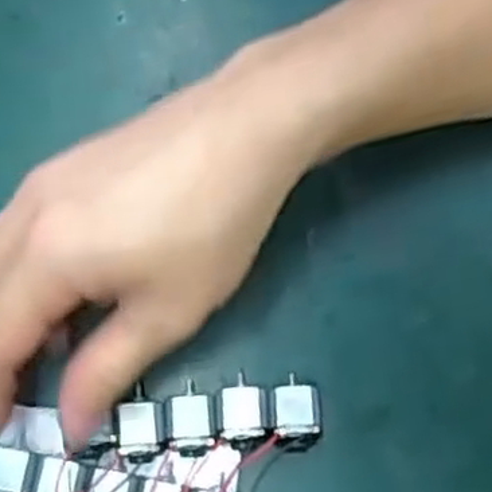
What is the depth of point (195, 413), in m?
0.349
